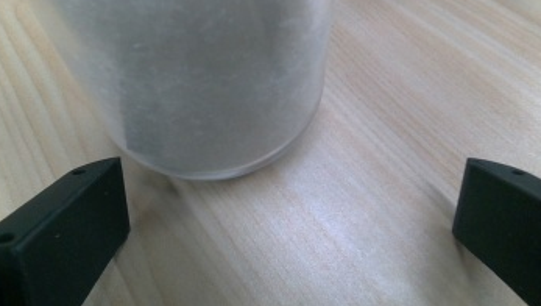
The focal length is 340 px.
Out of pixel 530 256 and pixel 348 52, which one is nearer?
pixel 530 256

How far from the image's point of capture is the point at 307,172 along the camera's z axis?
0.311 feet

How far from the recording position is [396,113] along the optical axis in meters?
0.106

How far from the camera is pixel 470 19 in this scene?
0.416 ft

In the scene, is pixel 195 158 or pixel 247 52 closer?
pixel 247 52

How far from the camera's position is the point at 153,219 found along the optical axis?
0.086 meters

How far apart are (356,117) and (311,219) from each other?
0.116 feet

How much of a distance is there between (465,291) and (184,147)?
7.4 cm

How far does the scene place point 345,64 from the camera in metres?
0.114

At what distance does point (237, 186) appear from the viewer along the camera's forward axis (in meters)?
0.092

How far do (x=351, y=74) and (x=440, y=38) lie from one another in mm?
38

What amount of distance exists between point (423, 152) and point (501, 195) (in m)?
0.034

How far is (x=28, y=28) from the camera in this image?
0.379 ft

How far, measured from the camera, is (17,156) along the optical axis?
3.64 inches

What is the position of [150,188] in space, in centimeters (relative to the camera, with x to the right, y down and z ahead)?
(-3.2, 0.9, 9.0)

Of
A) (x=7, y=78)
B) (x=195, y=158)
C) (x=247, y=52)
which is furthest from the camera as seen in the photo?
(x=7, y=78)

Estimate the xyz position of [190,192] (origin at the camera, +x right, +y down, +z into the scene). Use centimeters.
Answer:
(-2.1, 1.1, 9.0)

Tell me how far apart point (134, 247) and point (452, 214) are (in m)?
0.083

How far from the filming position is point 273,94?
6.6cm

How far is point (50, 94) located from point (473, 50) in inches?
5.58

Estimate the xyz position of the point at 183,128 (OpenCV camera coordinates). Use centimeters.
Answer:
(-1.7, -0.5, 6.6)

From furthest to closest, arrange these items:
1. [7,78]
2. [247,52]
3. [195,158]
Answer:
[7,78], [195,158], [247,52]

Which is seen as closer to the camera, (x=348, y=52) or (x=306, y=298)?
(x=306, y=298)
